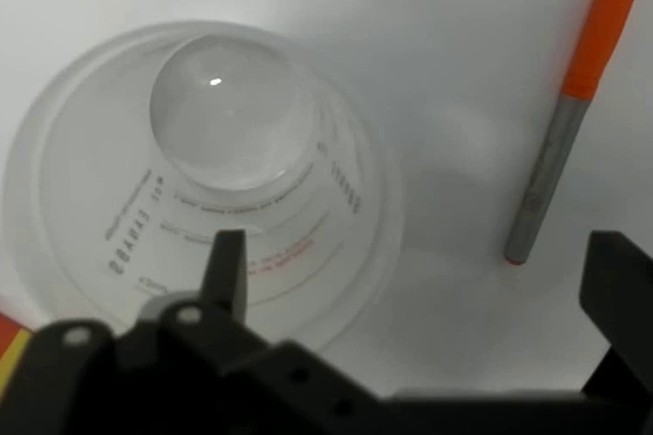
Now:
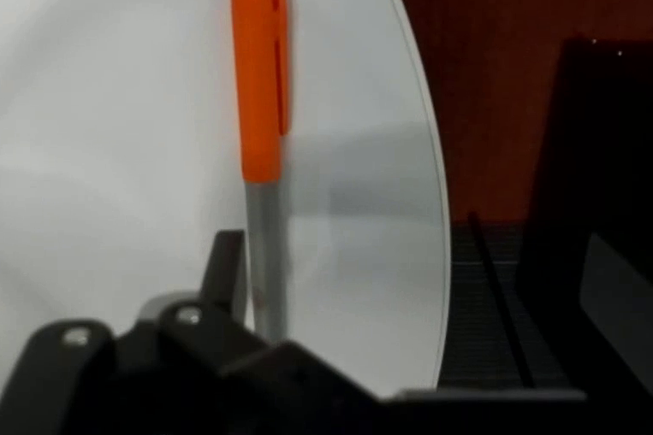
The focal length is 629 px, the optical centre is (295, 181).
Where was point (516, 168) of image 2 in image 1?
hidden
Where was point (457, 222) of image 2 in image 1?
hidden
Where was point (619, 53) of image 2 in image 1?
hidden
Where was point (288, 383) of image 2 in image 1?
on the gripper
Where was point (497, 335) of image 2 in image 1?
hidden
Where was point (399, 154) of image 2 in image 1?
out of view
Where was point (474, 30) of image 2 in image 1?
hidden
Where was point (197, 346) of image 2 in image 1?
on the gripper
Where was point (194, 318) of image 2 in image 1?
on the gripper
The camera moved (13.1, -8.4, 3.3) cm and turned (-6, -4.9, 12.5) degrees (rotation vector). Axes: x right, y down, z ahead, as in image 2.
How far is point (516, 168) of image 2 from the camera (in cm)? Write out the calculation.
Match in image 1: hidden, so can't triangulate
Estimated depth ≈ 107.6 cm
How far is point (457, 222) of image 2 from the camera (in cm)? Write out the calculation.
Match in image 1: hidden, so can't triangulate
Estimated depth ≈ 110.9 cm
